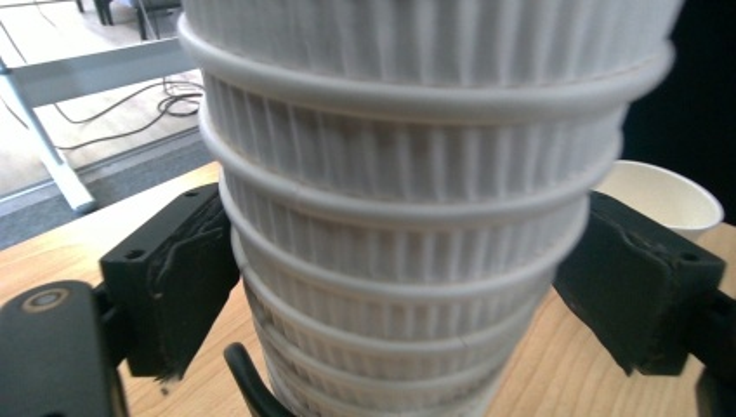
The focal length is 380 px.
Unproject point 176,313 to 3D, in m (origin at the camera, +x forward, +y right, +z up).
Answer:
(0.072, -0.037, -0.020)

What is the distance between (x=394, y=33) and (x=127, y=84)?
186.7cm

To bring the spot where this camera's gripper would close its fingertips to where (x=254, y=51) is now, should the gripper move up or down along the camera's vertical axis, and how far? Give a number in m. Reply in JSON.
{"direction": "up", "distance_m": 0.020}

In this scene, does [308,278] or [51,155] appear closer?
[308,278]

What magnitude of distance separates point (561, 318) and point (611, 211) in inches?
9.40

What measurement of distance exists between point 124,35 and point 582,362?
2788 mm

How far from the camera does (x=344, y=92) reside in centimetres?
3.9

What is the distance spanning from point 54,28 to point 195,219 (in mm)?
2935

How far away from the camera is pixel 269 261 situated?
0.059 metres

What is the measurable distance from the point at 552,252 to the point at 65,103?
8.055 feet

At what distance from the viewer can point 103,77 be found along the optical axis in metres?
1.452

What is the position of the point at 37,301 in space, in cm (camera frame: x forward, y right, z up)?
(6.2, -5.5, -1.5)

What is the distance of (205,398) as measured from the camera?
22.9 cm

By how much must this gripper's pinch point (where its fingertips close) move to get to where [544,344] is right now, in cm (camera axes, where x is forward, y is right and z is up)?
(15.3, 11.5, -9.4)

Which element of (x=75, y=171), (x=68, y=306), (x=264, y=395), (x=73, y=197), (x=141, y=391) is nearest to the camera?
(x=68, y=306)

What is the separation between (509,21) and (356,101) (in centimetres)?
1.7

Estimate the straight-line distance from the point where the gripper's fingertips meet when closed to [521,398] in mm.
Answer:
191

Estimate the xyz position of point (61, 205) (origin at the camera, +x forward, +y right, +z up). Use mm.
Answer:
(1300, -1066, 10)

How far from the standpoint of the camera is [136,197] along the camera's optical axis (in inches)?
14.90

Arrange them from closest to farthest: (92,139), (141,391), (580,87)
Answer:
1. (580,87)
2. (141,391)
3. (92,139)

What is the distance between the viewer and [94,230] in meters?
0.339

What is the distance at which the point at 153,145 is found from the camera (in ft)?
5.338

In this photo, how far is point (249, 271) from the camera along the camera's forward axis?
7.0cm

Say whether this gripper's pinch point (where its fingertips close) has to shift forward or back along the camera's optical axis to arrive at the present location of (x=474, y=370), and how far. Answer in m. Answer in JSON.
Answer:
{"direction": "back", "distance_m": 0.043}

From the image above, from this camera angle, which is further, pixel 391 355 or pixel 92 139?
pixel 92 139

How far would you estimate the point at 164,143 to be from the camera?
5.394 ft

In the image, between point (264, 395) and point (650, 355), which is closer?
point (650, 355)
